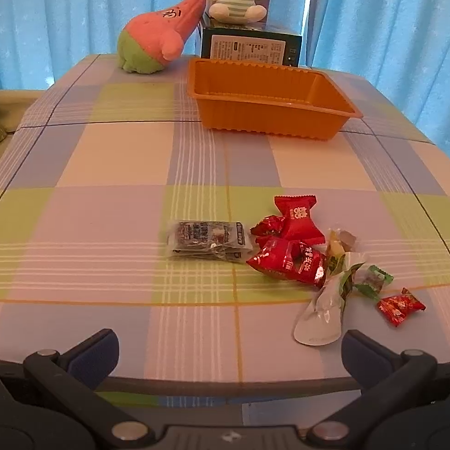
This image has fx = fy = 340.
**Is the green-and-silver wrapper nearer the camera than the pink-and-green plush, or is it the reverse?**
green-and-silver wrapper

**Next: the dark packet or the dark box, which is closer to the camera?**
dark packet

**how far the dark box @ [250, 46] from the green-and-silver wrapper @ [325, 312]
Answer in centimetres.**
56.8

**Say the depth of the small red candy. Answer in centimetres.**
30.9

